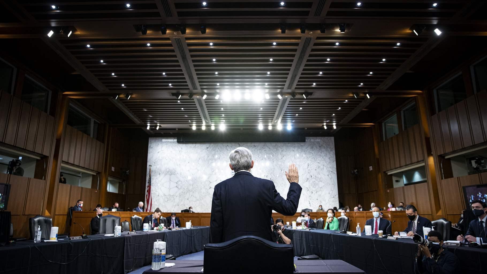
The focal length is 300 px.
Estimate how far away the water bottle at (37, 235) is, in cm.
424.2
